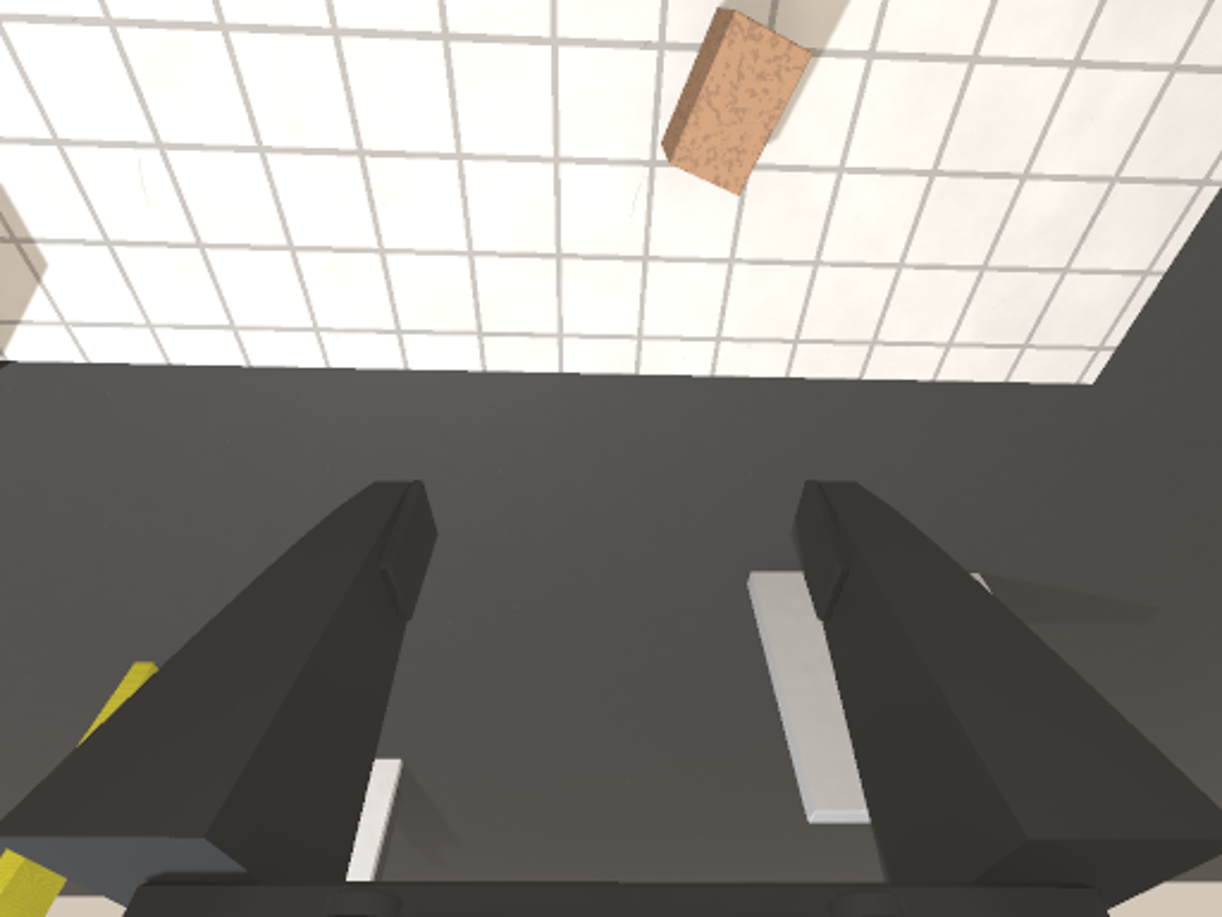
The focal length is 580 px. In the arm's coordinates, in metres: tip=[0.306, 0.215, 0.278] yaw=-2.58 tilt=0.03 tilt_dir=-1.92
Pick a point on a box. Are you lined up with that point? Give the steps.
Box: at (733, 99)
Going straight down, the gripper lands at: (600, 133)
Gap right in the picture: about 0.068 m
Gap up in the picture: about 0.025 m
Picture right, in the arm's axes = (cos(yaw), sin(yaw)) = (cos(-2.58), sin(-2.58)) = (-0.846, -0.533)
Picture up, in the arm's axes = (-sin(yaw), cos(yaw)) = (0.533, -0.846)
Move = gap right * picture right + gap up * picture up = 0.068 * (-0.846, -0.533) + 0.025 * (0.533, -0.846) = (-0.044, -0.057) m
New position = tip + move = (0.306, 0.215) + (-0.044, -0.057) = (0.262, 0.158) m
Distance to move = sqrt((-0.044)^2 + (-0.057)^2) = 0.072 m
Lined up (within 0.02 m)? 0.072 >= 0.02, so no
